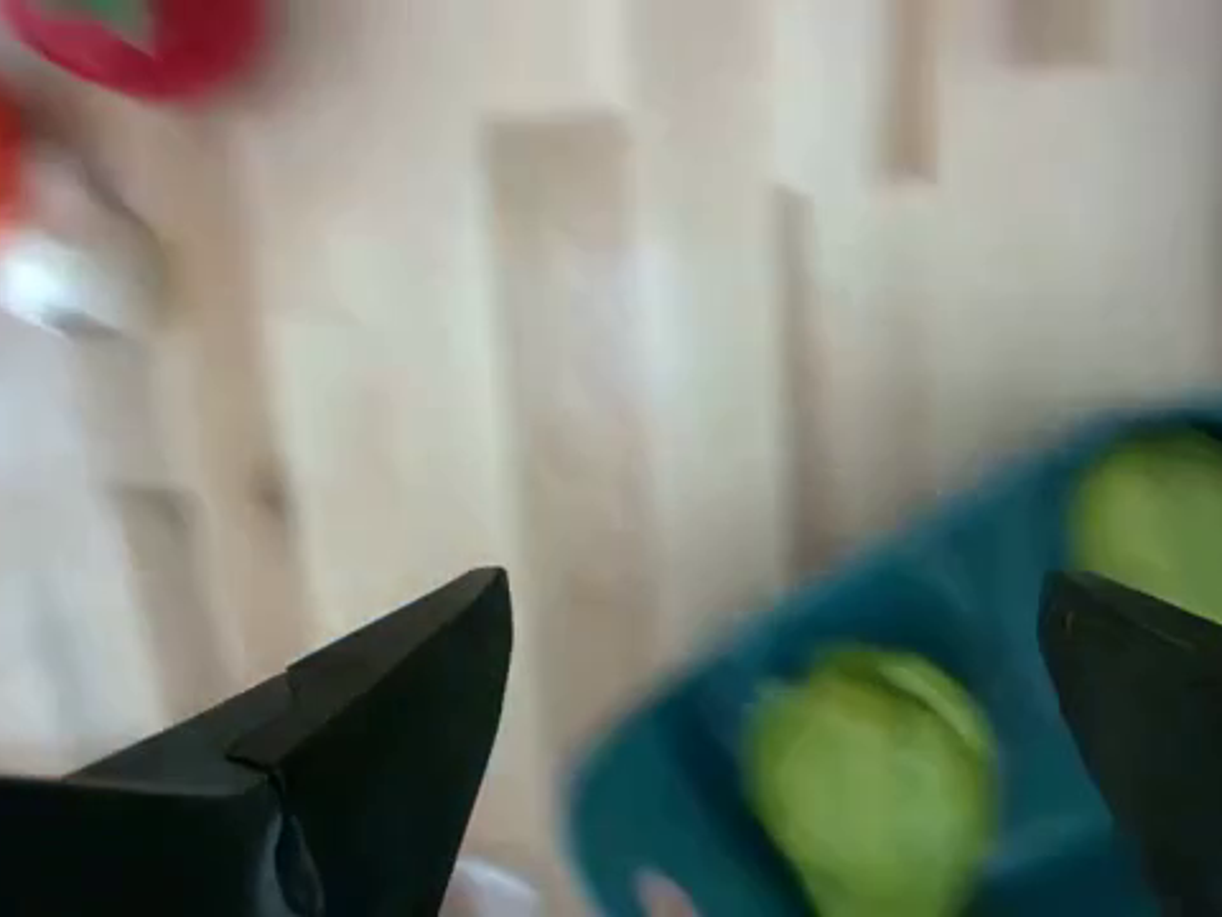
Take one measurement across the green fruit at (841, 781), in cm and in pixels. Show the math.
True size ≈ 6.8 cm
Endpoints: (749, 781), (994, 781)
Size in pixels = 994 - 749 = 245 px
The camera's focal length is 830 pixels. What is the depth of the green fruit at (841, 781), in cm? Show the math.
Depth = focal length * true size / size in pixels = 830 * 6.8 / 245 = 23.0 cm
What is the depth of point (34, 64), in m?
0.278
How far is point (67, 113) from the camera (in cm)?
28.0
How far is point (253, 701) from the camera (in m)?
0.070
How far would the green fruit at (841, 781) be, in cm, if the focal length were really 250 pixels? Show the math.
Depth = focal length * true size / size in pixels = 250 * 6.8 / 245 = 6.9 cm
